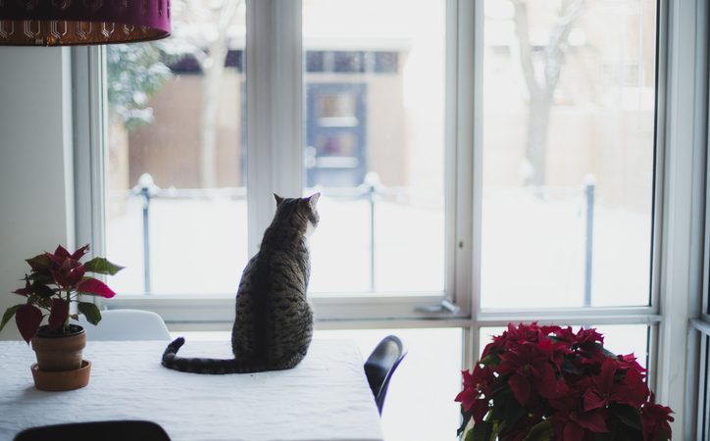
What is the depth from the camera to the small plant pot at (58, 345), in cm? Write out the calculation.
Opposite edges: (31, 345), (85, 345)
Real span parallel to the image plane ≈ 14.0 cm
Apparent span = 85 - 31 = 54 px
Focal length ≈ 720 px
Depth = focal length * real span / apparent span = 720 * 14.0 / 54 = 186.7 cm
